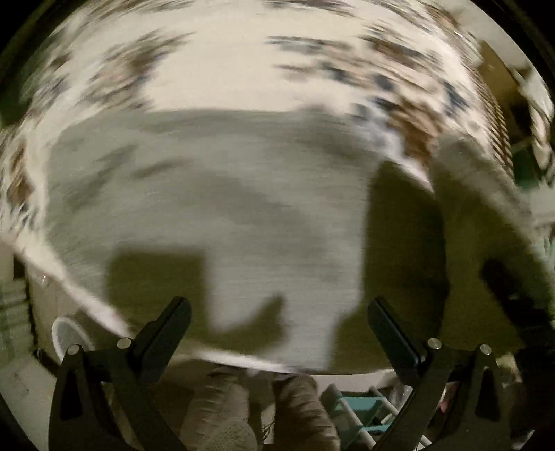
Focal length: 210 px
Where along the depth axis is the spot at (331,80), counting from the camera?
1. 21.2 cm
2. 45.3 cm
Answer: 1
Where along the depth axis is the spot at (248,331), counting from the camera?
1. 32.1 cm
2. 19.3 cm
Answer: 2
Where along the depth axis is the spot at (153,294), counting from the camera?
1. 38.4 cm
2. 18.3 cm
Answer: 2
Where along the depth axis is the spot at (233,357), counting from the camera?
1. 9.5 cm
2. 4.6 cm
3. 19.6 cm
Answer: 3
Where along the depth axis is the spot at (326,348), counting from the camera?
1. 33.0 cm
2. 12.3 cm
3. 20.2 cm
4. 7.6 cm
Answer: 3
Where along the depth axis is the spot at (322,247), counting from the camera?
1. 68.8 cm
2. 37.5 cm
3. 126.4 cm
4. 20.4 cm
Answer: 4
